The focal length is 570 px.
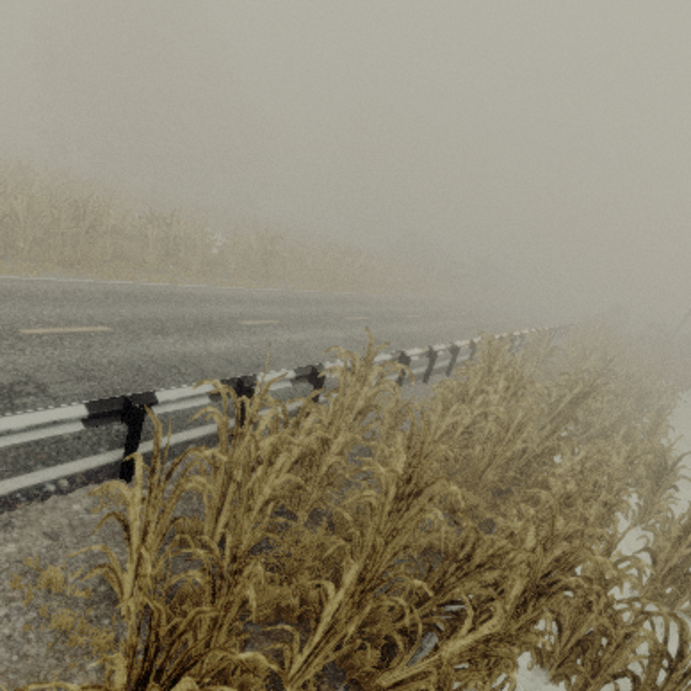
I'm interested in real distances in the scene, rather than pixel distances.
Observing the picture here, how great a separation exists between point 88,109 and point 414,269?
29.0 metres

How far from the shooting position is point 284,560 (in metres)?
4.95

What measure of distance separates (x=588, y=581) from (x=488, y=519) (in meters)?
3.58

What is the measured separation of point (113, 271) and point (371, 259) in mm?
21615

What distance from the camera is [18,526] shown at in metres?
4.64

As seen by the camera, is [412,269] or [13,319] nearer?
[13,319]

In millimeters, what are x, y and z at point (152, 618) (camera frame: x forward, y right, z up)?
(2171, -809, -1141)

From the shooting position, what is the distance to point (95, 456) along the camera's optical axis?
597 cm

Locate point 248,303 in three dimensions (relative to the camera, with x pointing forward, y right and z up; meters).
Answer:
(16.81, -2.90, 1.15)

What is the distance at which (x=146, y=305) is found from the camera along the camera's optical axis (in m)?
12.9

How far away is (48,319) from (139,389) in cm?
293

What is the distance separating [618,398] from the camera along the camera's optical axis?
16255 mm

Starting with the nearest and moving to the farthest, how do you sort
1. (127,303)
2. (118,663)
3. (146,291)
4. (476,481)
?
(118,663), (476,481), (127,303), (146,291)

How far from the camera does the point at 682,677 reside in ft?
15.2

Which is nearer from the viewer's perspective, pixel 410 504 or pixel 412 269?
pixel 410 504

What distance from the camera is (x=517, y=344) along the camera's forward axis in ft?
90.7

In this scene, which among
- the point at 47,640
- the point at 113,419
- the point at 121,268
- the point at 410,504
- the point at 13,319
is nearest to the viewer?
the point at 47,640

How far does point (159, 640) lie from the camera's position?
2.08 m

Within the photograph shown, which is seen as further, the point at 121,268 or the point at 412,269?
the point at 412,269

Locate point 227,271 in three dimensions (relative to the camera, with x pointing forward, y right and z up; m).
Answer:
(22.97, -4.81, 2.83)

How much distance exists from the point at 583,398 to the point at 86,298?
10628 millimetres
